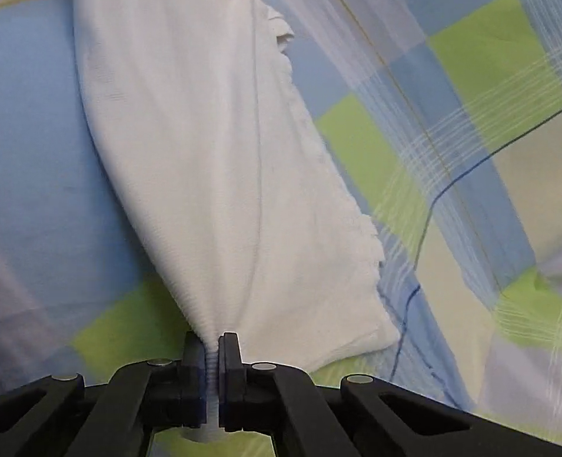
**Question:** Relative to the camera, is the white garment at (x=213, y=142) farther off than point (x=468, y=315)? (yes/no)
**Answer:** No

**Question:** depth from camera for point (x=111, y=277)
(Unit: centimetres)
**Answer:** 18.8 centimetres

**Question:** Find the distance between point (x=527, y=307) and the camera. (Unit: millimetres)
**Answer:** 517 millimetres

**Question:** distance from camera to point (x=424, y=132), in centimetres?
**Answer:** 52.6 centimetres

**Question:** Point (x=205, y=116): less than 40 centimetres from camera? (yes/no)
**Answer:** Yes

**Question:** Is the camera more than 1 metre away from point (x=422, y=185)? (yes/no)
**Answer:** No

